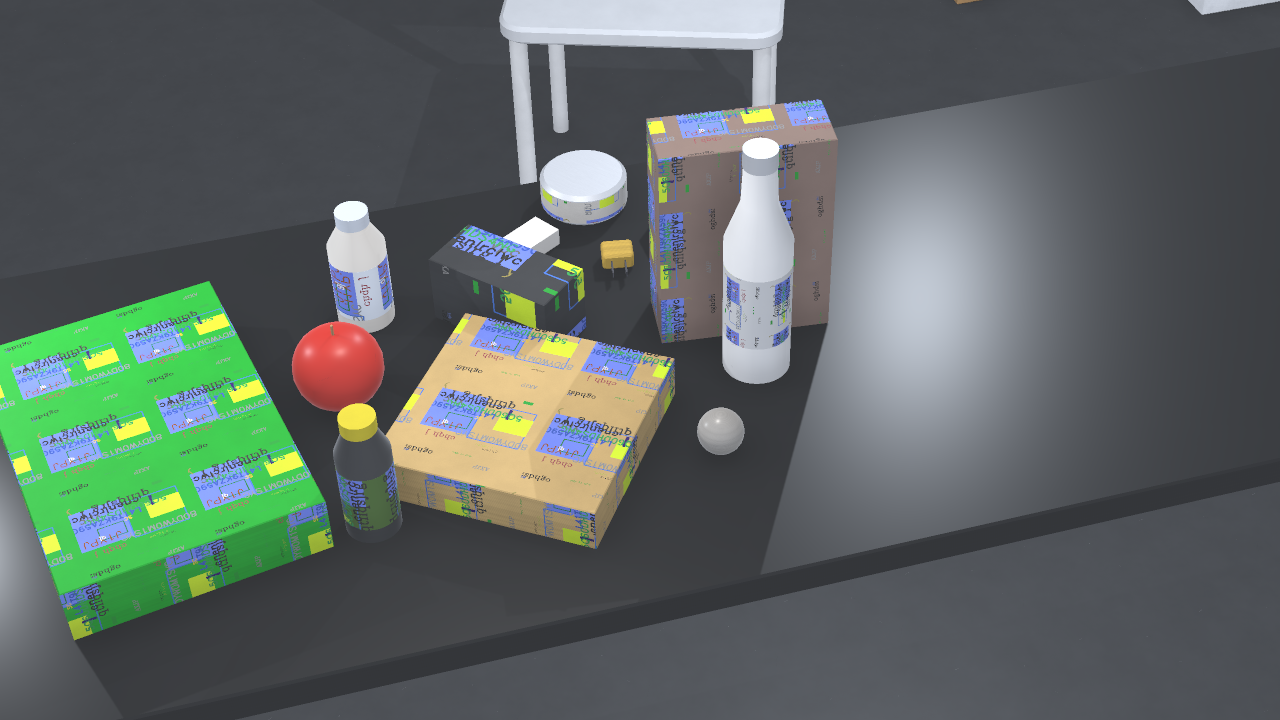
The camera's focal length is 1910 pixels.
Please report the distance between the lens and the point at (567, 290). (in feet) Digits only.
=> 5.6
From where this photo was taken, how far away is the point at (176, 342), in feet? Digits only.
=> 5.5
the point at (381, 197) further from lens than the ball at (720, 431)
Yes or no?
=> Yes.
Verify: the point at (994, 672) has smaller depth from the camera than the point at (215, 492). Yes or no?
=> No.
